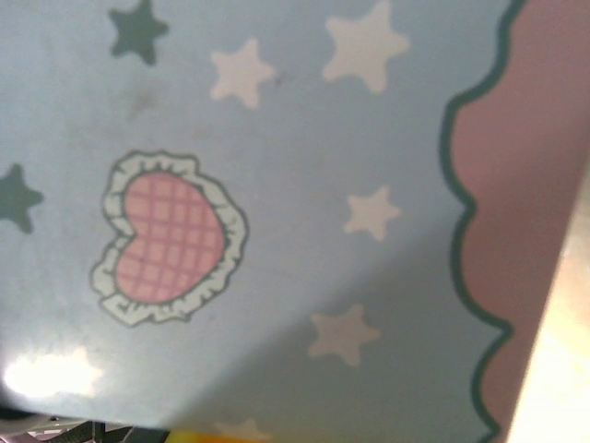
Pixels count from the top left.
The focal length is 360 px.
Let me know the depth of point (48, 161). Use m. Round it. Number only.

0.05

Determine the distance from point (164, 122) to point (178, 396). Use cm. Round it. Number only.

4

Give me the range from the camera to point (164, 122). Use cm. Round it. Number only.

4

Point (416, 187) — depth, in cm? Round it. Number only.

5

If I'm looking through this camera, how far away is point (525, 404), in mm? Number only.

118

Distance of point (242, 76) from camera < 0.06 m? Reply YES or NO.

YES

